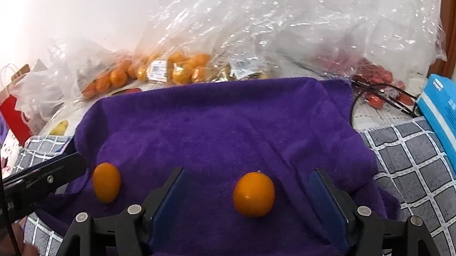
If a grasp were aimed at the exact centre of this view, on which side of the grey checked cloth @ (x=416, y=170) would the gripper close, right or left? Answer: Left.
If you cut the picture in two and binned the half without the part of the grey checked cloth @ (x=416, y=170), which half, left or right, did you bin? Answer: Left.
